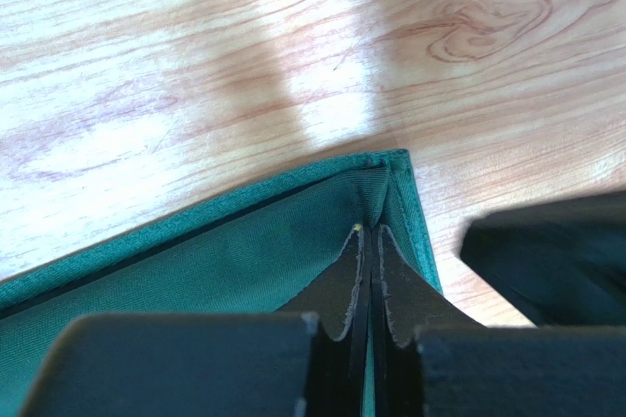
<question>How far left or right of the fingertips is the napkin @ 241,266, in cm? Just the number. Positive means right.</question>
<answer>-4.5</answer>
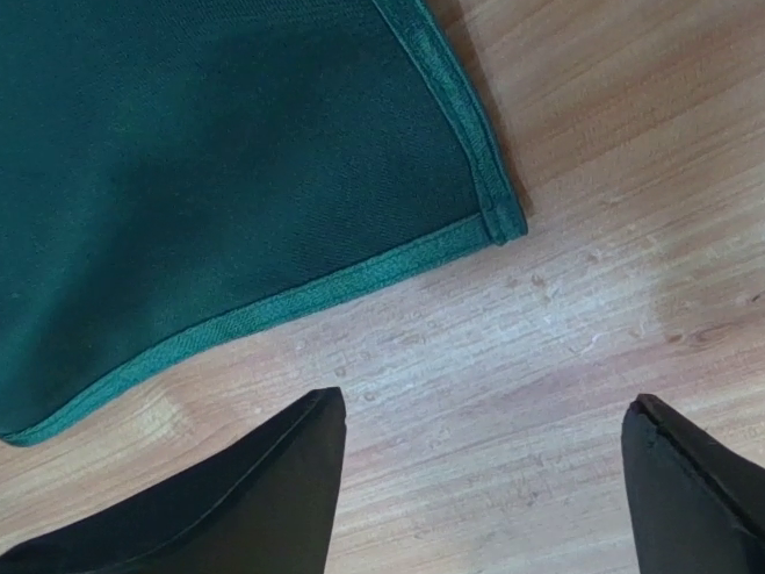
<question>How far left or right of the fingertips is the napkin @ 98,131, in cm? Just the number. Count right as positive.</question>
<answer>-8.9</answer>
